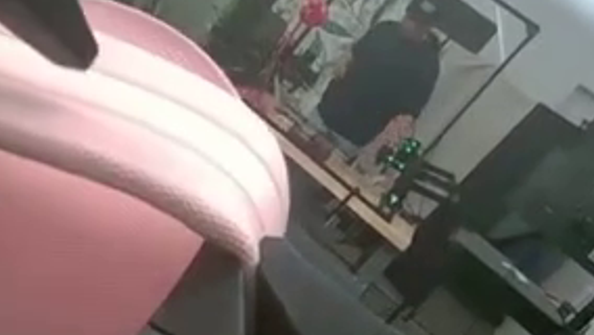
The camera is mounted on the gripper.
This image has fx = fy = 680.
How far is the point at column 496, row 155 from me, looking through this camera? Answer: 349.0 cm
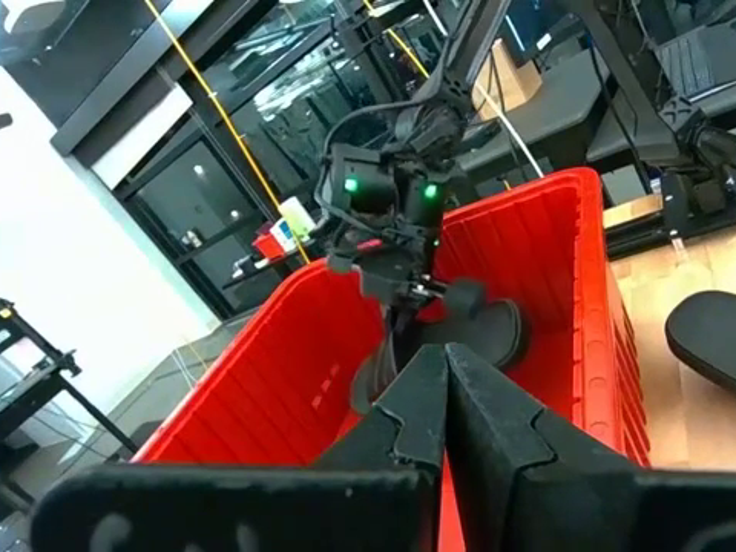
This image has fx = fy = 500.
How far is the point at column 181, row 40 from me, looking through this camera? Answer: 388.5 cm
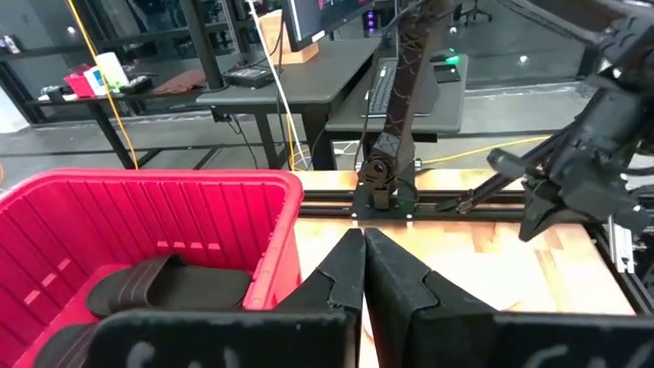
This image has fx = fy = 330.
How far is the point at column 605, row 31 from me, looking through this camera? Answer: 33.4 cm
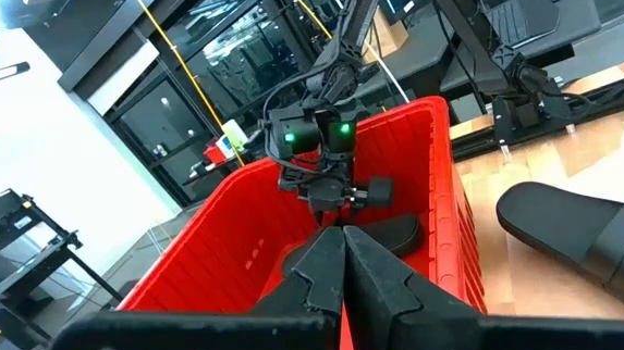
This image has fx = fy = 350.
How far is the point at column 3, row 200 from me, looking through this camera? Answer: 250.8 cm
